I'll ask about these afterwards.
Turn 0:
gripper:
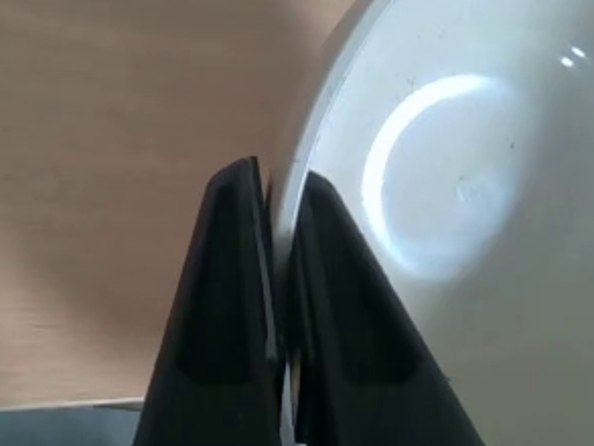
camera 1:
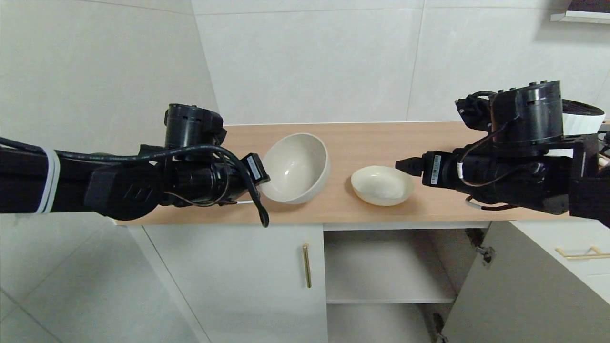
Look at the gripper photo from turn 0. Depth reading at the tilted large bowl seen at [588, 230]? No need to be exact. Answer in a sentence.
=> It's 17 centimetres away.
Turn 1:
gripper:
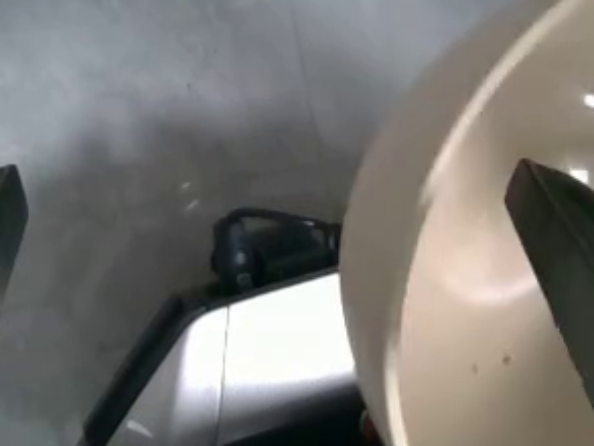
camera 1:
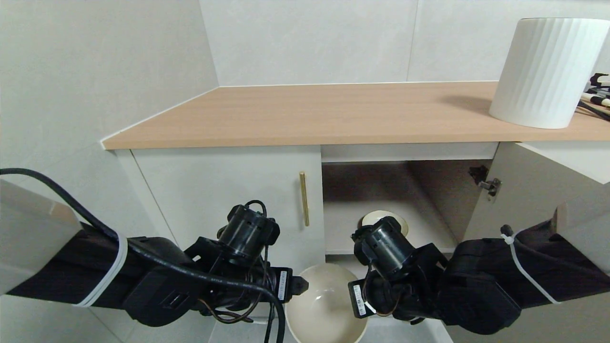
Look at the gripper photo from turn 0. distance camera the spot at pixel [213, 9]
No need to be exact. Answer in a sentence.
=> It's 21 centimetres away.
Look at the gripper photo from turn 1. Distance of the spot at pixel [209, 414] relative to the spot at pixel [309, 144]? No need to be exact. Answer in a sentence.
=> I get 33 centimetres.
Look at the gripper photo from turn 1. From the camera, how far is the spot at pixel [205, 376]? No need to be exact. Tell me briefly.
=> Looks like 44 centimetres.
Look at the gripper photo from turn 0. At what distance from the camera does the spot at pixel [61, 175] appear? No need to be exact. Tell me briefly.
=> About 16 centimetres.
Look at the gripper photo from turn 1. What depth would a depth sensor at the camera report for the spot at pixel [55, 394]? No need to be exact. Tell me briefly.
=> 65 centimetres, roughly.
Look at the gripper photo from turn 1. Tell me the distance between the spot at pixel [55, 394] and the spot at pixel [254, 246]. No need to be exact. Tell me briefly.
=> About 31 centimetres.
